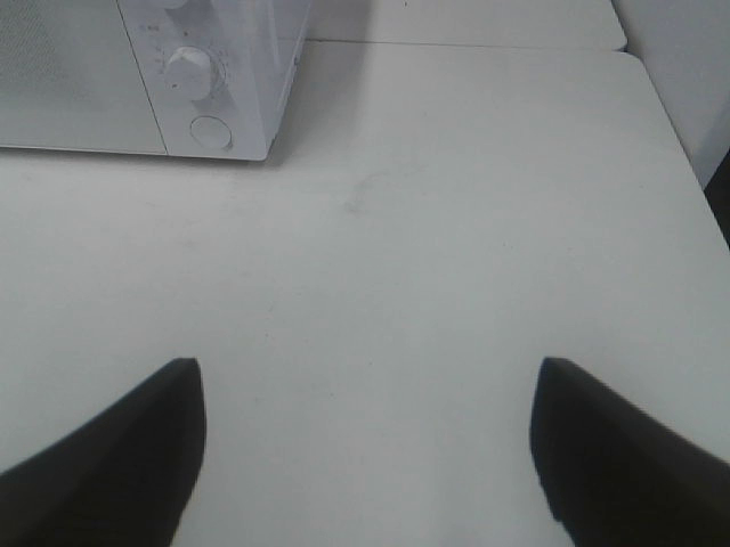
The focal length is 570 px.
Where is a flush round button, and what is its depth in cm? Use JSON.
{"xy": [209, 130], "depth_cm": 50.3}
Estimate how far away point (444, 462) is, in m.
0.362
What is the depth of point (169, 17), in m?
0.426
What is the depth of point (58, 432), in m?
0.375
